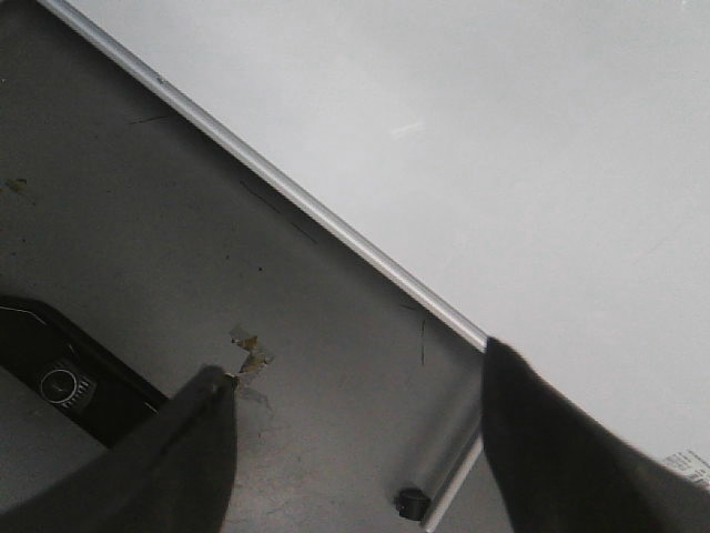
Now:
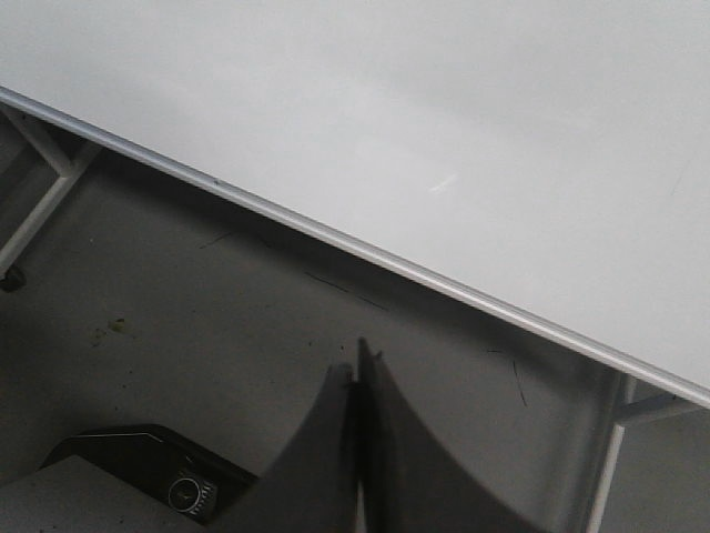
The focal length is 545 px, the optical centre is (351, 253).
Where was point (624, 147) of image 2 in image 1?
[624, 188]
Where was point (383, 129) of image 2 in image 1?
[371, 84]
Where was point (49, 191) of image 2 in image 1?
out of view
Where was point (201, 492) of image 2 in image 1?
[77, 386]
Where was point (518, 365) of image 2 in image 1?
[427, 326]
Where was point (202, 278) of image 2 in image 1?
[125, 158]
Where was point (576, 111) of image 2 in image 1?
[590, 135]
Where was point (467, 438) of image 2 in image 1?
[360, 383]
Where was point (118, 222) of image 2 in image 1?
[39, 68]
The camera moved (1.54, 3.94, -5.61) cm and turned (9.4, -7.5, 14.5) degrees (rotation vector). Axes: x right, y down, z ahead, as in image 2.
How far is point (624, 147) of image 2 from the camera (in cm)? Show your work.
In image 1: (624, 188)
Lens distortion: small
Without the rotation = (624, 188) rotated by (-9.4, 7.5, -14.5) degrees = (698, 196)
Shift in x = 698 − 624 = 74 px
Pixels from centre = 698 − 351 = 347 px
Depth = (focal length × move right − pixels from centre × move ahead) / shift = (545 × 1.54 − 347 × (-5.61)) / 74 = (839.3 − (-1946.67)) / 74 = 2785.97 / 74 = 37.6 cm
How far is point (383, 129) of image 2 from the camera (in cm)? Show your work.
In image 1: (371, 84)
Lens distortion: small
Without the rotation = (371, 84) rotated by (-9.4, 7.5, -14.5) degrees = (410, 168)
Shift in y = 168 − 129 = 39 px
Pixels from centre = 168 − 253 = -85 px
Depth = (focal length × move down − pixels from centre × move ahead) / shift = (545 × 3.94 − (-85) × (-5.61)) / 39 = (2147.3 − 476.85) / 39 = 1670.45 / 39 = 42.8 cm
